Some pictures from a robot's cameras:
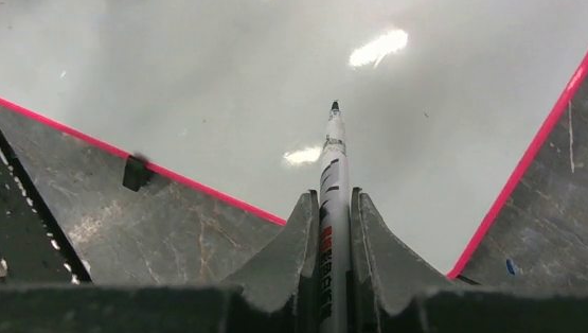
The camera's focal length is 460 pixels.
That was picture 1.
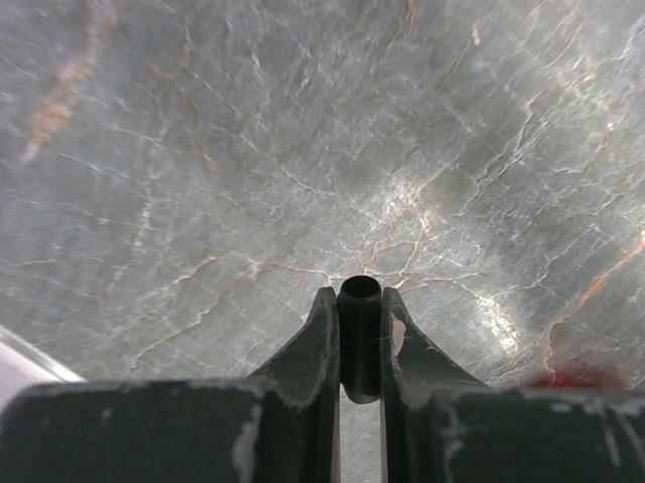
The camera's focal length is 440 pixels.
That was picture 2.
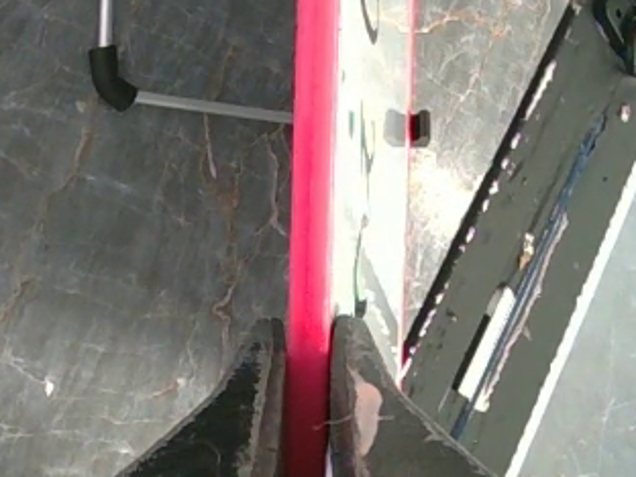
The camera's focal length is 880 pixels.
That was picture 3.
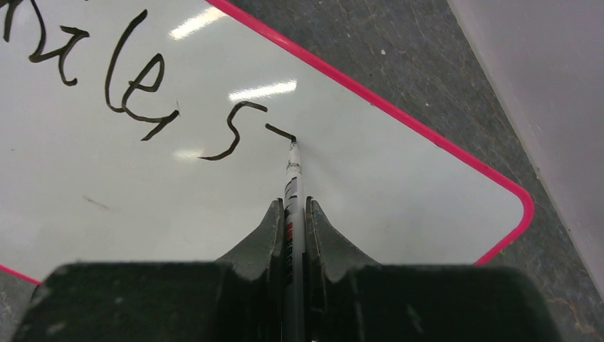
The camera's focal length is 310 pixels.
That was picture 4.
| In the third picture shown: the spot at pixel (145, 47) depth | 34.7 cm |
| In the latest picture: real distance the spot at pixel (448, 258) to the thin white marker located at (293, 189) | 14.0 cm |
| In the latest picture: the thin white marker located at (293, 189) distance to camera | 14.6 cm |
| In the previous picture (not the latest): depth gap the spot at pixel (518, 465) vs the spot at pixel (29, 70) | 21.4 cm |
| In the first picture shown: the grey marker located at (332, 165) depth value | 15.6 cm |
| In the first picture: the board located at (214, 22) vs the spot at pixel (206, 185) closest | The board located at (214, 22) |
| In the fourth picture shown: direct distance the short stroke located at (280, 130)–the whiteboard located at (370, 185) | 6.8 cm |
